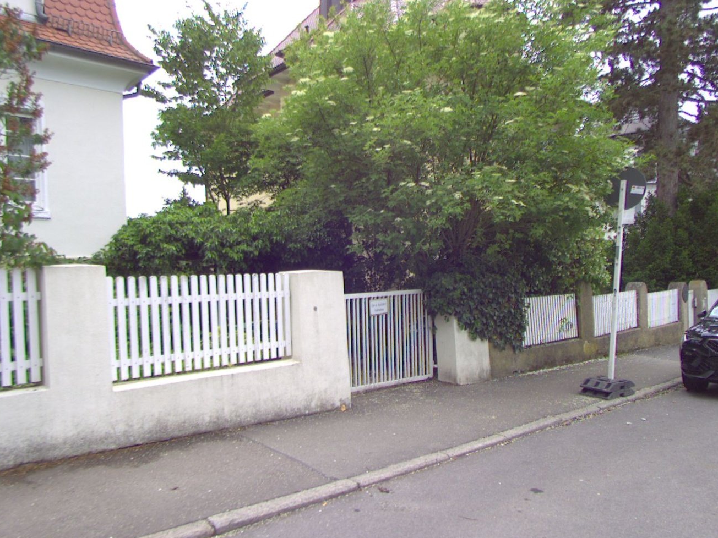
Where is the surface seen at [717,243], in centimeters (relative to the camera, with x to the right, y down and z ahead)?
(1058, -71, 1665)

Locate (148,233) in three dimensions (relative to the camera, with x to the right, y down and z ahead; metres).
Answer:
(-3.68, -0.60, 9.46)

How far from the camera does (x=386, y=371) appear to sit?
8.37 meters

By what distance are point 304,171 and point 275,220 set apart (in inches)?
62.5

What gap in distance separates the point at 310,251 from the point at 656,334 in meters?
8.96

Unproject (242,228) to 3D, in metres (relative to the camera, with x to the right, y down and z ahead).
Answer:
(-1.82, -0.61, 8.47)

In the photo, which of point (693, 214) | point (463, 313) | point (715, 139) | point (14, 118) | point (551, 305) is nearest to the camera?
point (14, 118)

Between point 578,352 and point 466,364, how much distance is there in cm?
347

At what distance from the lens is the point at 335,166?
852 cm

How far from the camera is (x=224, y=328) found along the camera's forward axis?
18.9 feet

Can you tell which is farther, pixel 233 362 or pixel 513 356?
pixel 513 356

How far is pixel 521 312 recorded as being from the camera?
9208 mm

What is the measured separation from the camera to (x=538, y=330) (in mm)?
9947

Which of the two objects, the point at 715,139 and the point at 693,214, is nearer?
the point at 715,139

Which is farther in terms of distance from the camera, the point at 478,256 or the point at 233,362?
the point at 478,256

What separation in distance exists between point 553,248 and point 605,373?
7.26ft

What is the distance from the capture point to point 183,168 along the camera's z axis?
43.7ft

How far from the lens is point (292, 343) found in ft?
20.8

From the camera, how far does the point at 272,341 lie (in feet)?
20.2

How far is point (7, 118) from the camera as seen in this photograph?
13.2ft

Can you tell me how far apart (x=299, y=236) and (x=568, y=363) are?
17.9ft

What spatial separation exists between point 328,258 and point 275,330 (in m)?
3.69

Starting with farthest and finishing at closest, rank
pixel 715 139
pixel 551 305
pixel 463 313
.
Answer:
pixel 715 139
pixel 551 305
pixel 463 313
